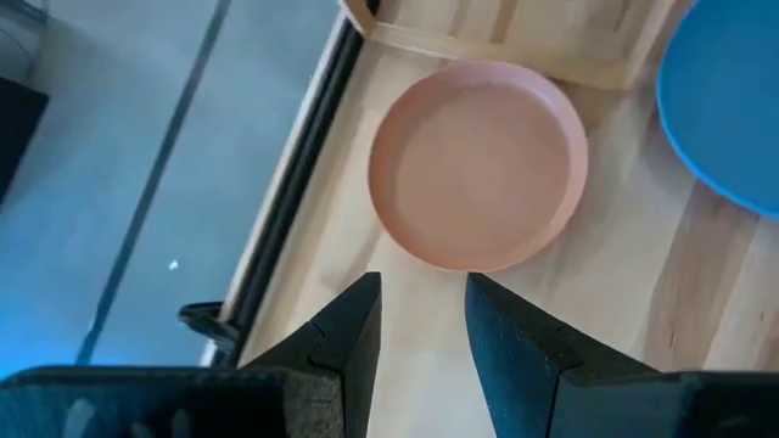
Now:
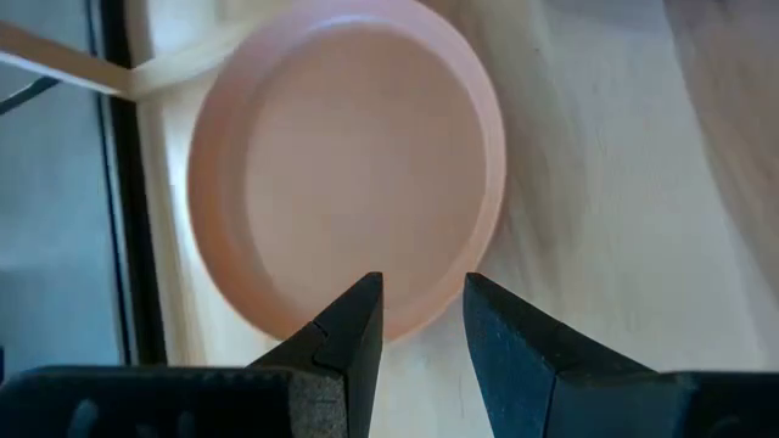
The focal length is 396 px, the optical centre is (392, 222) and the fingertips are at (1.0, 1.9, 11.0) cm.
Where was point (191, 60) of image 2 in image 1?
[419, 43]
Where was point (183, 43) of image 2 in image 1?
[418, 27]
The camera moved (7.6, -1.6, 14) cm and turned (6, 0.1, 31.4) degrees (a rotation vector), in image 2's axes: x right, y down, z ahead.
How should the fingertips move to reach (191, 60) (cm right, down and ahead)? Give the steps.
Same point in image 1: (419, 43)
Lens distortion: small
Corrected for the turn = (419, 43) rotated by (-6, -0.1, -31.4) degrees = (335, 101)
Shift in x = 335 − 191 = 144 px
Pixels from centre = 335 − 392 = -57 px
Depth = (focal length × move right − pixels from centre × move ahead) / shift = (396 × 7.6 − (-57) × 14) / 144 = (3009.6 − (-798)) / 144 = 3807.6 / 144 = 26.4 cm
Right of the camera ≈ -13.5 cm
Down from the camera ≈ -11.0 cm
Offset = (right, down, depth) − fingertips = (-13.5, -11.0, 26.4) − (1.0, 1.9, 11.0) = (-14.5, -12.9, 15.4) cm
Between the fingers? no
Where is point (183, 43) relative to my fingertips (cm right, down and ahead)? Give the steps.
Same point in image 1: (418, 27)
Lens distortion: small
Corrected for the turn = (418, 27) rotated by (-6, -0.1, -31.4) degrees = (326, 89)
Shift in x = 326 − 183 = 143 px
Pixels from centre = 326 − 392 = -66 px
Depth = (focal length × move right − pixels from centre × move ahead) / shift = (396 × 7.6 − (-66) × 14) / 143 = (3009.6 − (-924)) / 143 = 3933.6 / 143 = 27.5 cm
Right of the camera ≈ -14.7 cm
Down from the camera ≈ -12.6 cm
Offset = (right, down, depth) − fingertips = (-14.7, -12.6, 27.5) − (1.0, 1.9, 11.0) = (-15.7, -14.5, 16.5) cm
Between the fingers? no
